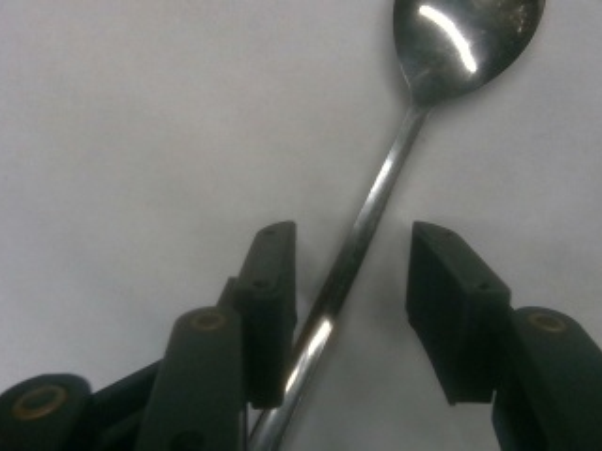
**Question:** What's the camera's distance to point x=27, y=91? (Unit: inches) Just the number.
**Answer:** 5

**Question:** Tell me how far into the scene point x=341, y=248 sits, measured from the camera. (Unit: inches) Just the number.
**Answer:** 5

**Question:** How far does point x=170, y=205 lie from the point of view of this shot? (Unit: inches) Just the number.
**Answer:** 5

